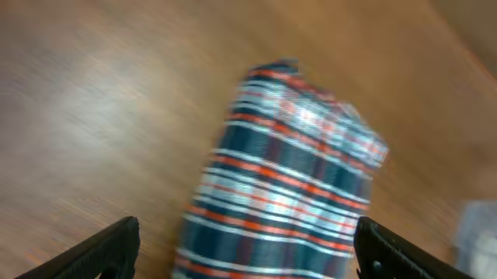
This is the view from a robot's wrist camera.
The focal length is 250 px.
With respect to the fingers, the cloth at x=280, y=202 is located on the right.
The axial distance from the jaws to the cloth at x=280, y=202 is 8.6 centimeters.
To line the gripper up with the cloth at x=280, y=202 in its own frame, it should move 2.5 centimeters to the right and 5.9 centimeters down.
